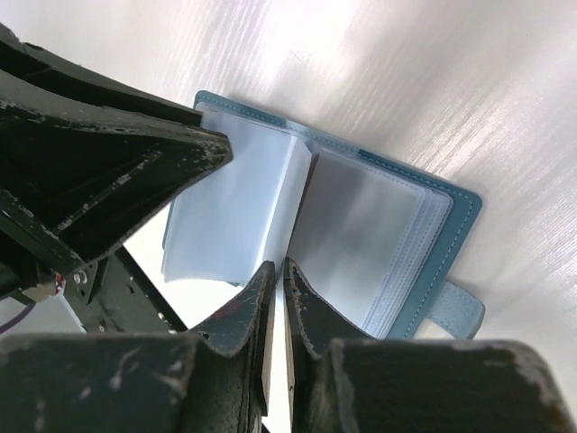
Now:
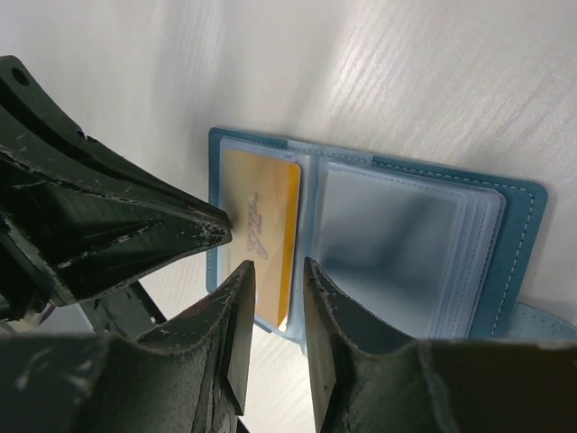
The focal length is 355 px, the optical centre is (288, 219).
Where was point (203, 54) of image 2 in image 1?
[258, 49]
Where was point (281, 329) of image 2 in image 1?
hidden
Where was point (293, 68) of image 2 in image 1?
[364, 72]
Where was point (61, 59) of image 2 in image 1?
[73, 38]
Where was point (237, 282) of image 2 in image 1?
on the gripper
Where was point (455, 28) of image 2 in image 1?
[543, 51]
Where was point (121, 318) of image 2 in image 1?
[120, 314]
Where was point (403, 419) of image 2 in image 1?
on the gripper
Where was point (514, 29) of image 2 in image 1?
out of view
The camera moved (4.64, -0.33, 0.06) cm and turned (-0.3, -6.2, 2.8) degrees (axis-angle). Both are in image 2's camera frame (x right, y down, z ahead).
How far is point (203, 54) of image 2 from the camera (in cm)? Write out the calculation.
Match in image 1: (258, 49)
Lens distortion: small
With the camera's turn undone = (258, 49) rotated by (0.3, 6.2, -2.8) degrees = (288, 48)
Parallax in x = 288 - 203 = 85 px
Pixels from centre = 288 - 288 = 0 px
Depth = (focal length * move right - pixels from centre * move ahead) / parallax = (355 * 4.64 - 0 * 0.06) / 85 = (1647.2 - 0) / 85 = 1647.2 / 85 = 19.4 cm
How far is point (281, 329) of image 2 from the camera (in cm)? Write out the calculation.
Match in image 1: hidden, so can't triangulate
Depth by eye: about 19.5 cm
